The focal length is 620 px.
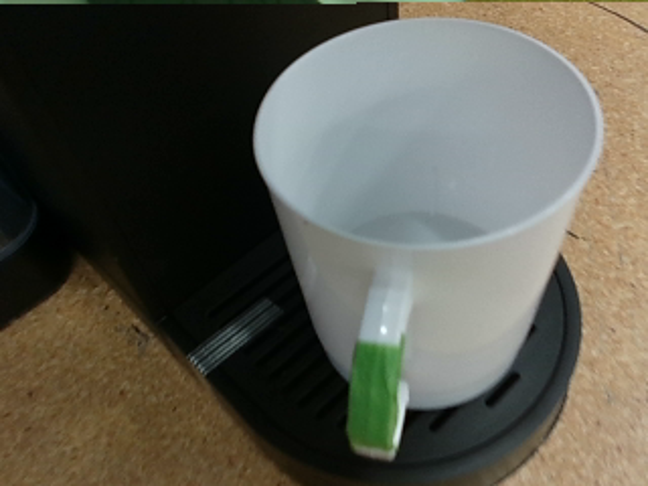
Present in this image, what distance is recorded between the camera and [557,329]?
190 millimetres

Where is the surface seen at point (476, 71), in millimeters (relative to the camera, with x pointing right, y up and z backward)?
(36, 43, -157)

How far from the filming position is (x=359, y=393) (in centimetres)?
11.0

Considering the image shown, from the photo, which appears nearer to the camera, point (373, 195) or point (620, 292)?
point (373, 195)

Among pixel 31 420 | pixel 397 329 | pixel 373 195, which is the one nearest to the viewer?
pixel 397 329

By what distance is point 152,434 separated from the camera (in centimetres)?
21.3

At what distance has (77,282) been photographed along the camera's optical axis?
0.841 feet

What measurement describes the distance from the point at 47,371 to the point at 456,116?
0.571 ft

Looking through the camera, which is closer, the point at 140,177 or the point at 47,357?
the point at 140,177

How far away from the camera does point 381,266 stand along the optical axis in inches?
4.60

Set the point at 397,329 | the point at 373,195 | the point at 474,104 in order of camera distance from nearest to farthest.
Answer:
1. the point at 397,329
2. the point at 474,104
3. the point at 373,195

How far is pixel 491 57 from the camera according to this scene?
0.15 m

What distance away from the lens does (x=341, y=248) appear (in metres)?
0.12

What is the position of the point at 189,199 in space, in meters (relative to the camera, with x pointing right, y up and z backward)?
(-0.043, 0.013, -0.187)

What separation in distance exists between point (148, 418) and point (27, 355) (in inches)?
2.32

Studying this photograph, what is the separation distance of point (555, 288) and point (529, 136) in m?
0.06

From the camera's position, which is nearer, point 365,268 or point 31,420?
point 365,268

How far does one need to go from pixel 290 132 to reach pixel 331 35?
0.184ft

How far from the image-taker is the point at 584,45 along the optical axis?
1.043 feet

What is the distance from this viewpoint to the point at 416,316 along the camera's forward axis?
130mm

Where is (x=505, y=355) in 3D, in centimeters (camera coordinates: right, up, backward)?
(4.6, -3.0, -16.6)

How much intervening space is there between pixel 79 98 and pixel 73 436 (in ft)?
0.41

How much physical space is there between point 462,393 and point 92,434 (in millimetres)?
129
